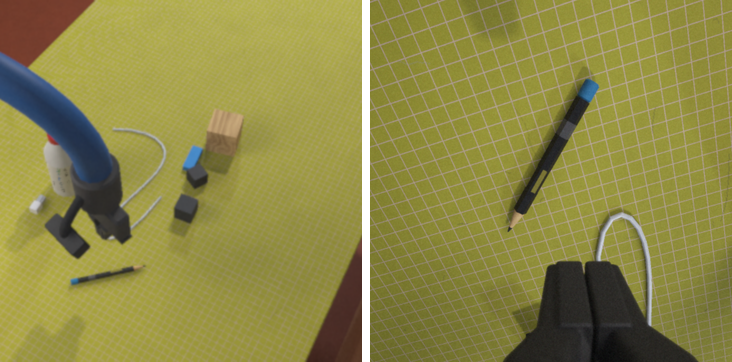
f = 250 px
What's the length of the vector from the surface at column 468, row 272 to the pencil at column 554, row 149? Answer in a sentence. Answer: The 3D distance between the surface at column 468, row 272 and the pencil at column 554, row 149 comes to 0.128m.
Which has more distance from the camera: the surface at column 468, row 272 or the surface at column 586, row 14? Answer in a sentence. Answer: Between the surface at column 586, row 14 and the surface at column 468, row 272, the more distant from the lens is the surface at column 468, row 272.
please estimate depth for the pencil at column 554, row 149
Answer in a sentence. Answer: From where the picture was taken, the pencil at column 554, row 149 is about 0.168m away.
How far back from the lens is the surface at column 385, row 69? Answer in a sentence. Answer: The camera is separated from the surface at column 385, row 69 by 0.159m.
